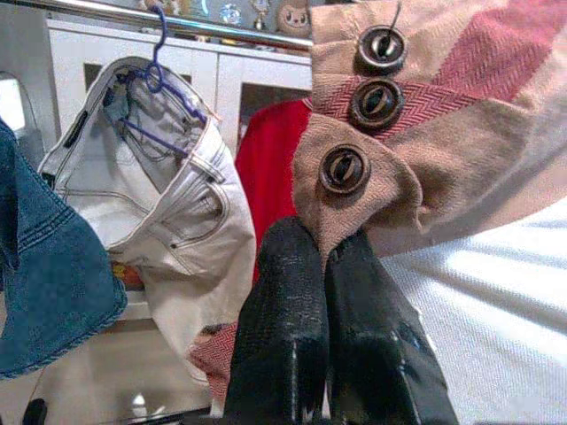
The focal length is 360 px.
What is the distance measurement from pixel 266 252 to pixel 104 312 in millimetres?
393

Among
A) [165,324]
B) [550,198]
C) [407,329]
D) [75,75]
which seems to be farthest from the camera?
[75,75]

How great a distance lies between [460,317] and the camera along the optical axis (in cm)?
11.3

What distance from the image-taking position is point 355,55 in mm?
91

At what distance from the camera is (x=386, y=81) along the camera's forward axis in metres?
0.087

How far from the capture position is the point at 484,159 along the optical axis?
3.38 inches

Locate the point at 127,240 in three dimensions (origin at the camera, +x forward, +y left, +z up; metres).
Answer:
(0.432, 0.193, -0.035)

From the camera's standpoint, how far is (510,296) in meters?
0.116

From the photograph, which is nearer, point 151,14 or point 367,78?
point 367,78

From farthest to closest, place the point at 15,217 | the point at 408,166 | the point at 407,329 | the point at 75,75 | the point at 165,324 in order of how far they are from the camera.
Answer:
the point at 75,75, the point at 165,324, the point at 15,217, the point at 408,166, the point at 407,329

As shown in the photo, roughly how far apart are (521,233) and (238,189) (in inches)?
14.33

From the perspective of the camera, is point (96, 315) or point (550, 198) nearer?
point (550, 198)

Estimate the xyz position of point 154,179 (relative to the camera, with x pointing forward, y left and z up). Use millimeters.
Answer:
(559, 206, 51)

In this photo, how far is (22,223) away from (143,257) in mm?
165

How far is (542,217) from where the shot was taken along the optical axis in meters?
0.119

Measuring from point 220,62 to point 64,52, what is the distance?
1.068ft

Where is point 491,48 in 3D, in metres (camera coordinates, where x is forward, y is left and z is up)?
(0.088, -0.051, 0.041)

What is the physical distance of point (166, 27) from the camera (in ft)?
1.488

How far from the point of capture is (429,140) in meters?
0.086

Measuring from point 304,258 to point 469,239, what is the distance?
0.073 meters

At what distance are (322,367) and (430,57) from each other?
0.078m

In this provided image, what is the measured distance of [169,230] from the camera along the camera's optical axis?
481 millimetres

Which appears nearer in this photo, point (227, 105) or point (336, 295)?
point (336, 295)
